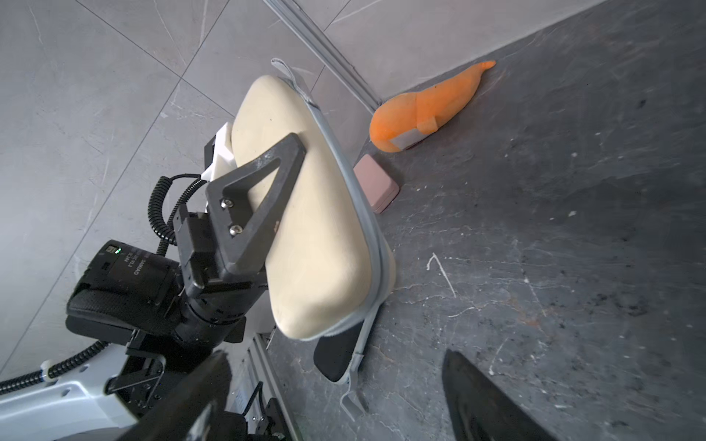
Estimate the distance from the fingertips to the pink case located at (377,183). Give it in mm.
431
